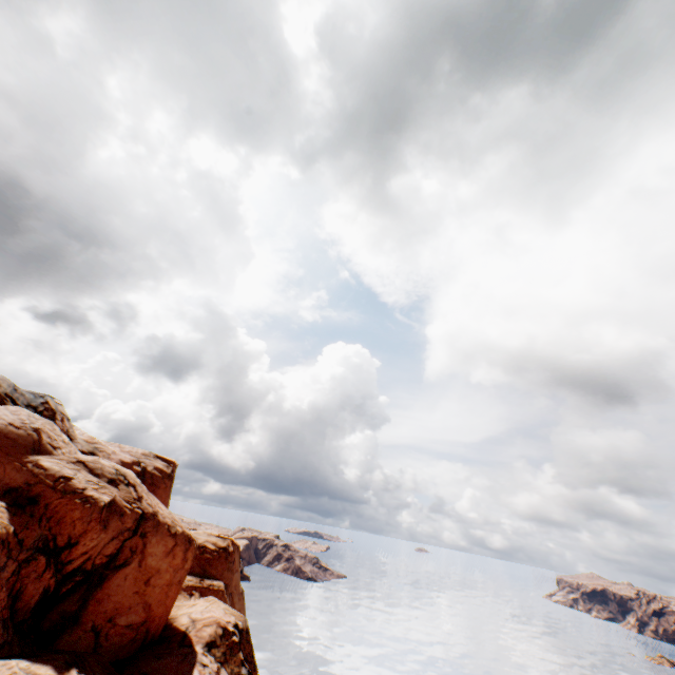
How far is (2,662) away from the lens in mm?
14930

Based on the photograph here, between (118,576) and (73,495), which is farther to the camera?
(118,576)

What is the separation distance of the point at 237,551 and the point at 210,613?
2469 cm

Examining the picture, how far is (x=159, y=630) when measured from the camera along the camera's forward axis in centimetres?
2784

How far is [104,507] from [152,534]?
5.85m

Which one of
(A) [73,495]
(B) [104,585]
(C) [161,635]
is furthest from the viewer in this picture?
(C) [161,635]

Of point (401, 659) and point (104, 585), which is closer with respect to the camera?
point (104, 585)

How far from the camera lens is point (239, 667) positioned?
27.6 metres

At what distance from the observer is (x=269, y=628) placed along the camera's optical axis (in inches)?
2968

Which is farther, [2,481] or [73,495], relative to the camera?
[73,495]

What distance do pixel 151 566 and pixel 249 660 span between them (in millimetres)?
13574

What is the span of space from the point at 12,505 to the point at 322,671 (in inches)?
2583

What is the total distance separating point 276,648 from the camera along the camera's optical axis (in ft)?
217

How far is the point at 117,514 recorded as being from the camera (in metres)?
25.1

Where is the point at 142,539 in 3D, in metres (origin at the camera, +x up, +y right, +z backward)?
(-16.23, -15.64, -27.12)

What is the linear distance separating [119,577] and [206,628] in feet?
30.2

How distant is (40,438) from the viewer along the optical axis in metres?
24.8

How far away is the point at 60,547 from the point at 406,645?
292 feet

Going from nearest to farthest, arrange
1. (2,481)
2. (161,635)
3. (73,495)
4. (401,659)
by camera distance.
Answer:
1. (2,481)
2. (73,495)
3. (161,635)
4. (401,659)

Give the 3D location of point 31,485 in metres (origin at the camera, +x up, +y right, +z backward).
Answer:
(-9.60, -19.86, -21.88)

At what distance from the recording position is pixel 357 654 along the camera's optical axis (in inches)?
2746

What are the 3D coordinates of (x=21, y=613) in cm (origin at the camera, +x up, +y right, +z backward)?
(-1560, -1787, -1909)

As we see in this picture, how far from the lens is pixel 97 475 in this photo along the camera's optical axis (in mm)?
26750
